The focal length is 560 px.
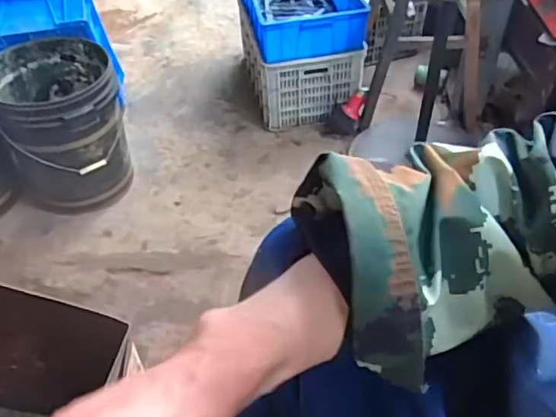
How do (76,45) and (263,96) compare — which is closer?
(76,45)

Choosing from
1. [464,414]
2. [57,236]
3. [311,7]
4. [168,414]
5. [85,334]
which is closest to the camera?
[168,414]

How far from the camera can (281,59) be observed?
1.86m

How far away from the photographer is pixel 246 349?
1.023 ft

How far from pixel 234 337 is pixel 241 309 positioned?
25mm

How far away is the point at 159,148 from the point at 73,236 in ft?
1.59

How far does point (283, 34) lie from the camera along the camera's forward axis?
1789 millimetres

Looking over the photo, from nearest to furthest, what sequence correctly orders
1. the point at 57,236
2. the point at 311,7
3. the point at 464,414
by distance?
the point at 464,414
the point at 57,236
the point at 311,7

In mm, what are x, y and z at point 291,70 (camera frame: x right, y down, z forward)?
(47, -468, 1902)

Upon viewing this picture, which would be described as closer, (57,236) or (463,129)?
(57,236)

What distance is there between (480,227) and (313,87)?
1.71 metres

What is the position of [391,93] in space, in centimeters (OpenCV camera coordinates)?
(45.1, -45.9, 222.6)

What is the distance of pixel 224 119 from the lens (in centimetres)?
213.8

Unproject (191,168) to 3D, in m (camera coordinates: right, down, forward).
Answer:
(-0.303, -0.140, 1.966)

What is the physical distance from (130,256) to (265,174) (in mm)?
533

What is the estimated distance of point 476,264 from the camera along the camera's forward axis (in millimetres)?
317

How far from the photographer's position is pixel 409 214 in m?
0.31

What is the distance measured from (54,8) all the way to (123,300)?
0.93 metres

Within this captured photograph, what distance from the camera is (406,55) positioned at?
2212 mm

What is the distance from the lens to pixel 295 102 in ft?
6.54

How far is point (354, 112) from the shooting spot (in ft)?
6.56

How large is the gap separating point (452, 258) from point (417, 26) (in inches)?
86.77

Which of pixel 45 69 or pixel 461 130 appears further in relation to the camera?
pixel 461 130
